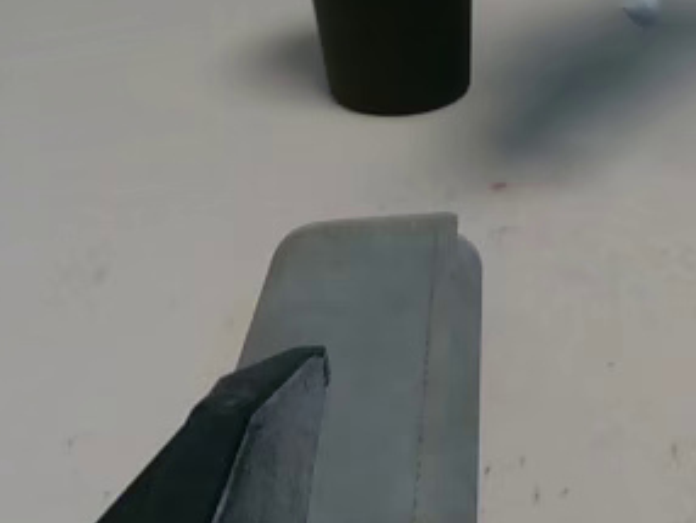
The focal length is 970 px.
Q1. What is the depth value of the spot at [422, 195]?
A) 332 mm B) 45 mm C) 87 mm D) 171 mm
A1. A)

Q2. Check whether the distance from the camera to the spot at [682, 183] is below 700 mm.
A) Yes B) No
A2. A)

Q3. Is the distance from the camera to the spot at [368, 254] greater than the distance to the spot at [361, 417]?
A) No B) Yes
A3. B)

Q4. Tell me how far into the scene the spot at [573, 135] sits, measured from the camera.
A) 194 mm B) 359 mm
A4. B)

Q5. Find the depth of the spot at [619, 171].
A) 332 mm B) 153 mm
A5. A)

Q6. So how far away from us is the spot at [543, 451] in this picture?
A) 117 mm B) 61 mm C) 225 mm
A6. C)

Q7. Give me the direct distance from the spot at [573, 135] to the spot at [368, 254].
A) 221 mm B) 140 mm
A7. B)

